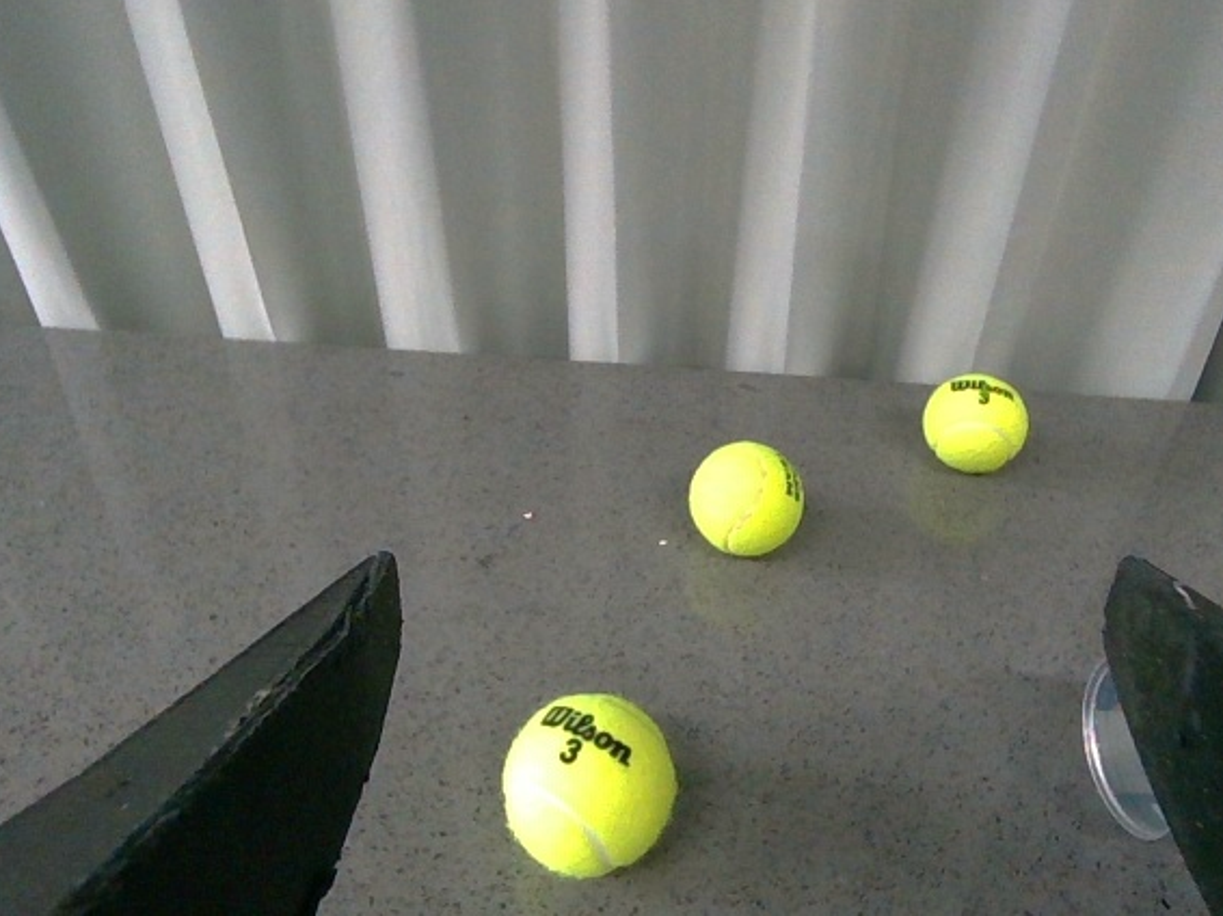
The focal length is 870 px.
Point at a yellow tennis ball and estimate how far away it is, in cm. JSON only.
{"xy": [588, 765], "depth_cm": 32.6}
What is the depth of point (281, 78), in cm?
62.9
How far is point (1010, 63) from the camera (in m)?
0.585
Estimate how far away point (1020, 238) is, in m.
0.649
